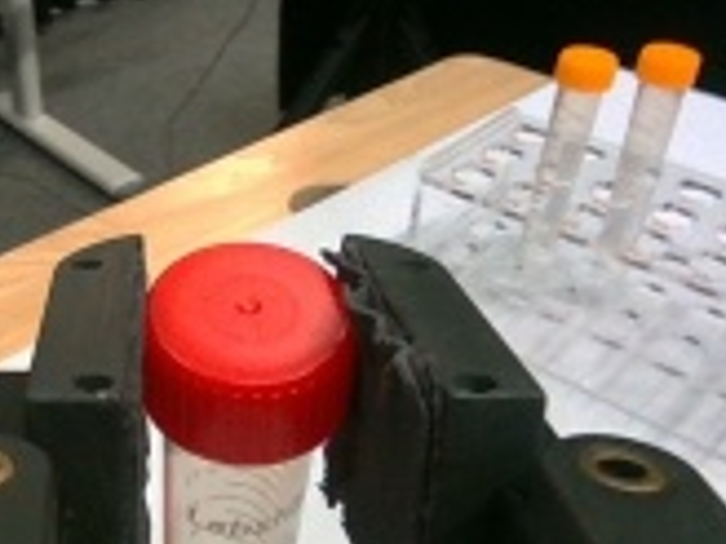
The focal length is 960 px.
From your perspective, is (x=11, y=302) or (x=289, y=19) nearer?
(x=11, y=302)

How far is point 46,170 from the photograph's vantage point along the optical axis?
1.76m

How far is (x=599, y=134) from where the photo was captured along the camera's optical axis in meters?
0.61

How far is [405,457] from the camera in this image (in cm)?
7.9

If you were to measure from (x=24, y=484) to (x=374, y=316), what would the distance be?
35mm

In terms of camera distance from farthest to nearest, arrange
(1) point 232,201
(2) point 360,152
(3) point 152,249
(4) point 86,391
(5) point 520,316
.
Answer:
(2) point 360,152 > (1) point 232,201 > (3) point 152,249 > (5) point 520,316 > (4) point 86,391

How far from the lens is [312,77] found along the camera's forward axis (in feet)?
5.53

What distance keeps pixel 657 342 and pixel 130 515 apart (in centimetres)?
33.8

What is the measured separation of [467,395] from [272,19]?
2.51 meters

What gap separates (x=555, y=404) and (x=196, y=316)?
33.6 centimetres

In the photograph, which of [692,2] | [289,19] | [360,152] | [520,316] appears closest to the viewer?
[520,316]

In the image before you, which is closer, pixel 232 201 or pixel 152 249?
pixel 152 249

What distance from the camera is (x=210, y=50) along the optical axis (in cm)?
228.9

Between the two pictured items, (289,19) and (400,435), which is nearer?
(400,435)

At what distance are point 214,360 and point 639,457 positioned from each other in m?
0.03

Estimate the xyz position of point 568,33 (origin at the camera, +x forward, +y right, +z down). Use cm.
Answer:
(138.6, 26.4, -32.1)

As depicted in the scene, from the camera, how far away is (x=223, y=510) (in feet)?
0.30

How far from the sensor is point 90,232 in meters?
0.52

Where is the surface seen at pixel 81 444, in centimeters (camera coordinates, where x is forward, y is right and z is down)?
(7.0, -2.1, 1.3)

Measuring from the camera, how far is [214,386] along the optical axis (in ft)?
0.27

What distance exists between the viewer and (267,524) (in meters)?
0.10

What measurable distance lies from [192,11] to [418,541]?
8.389 feet

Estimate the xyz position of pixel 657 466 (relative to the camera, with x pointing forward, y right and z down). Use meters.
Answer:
(0.076, 0.021, 0.014)
